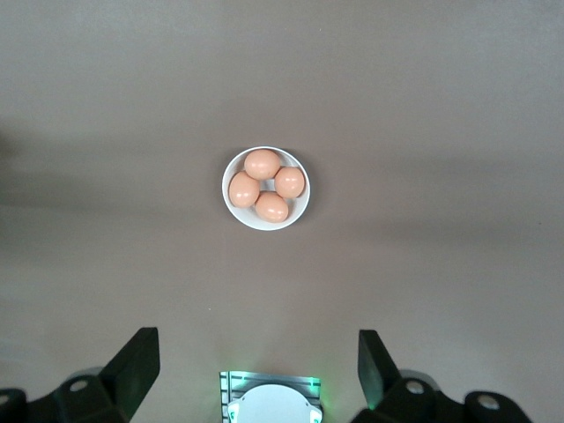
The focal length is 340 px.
Does the orange-brown egg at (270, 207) have a width larger than 30 millimetres?

Yes.

Relative to the white bowl at (248, 216), how far left/right, up/down and forward/back is the orange-brown egg at (270, 207), using the camera's directions? In millimetres, please. Use signs: + is right and up and forward.

(+33, +12, -18)

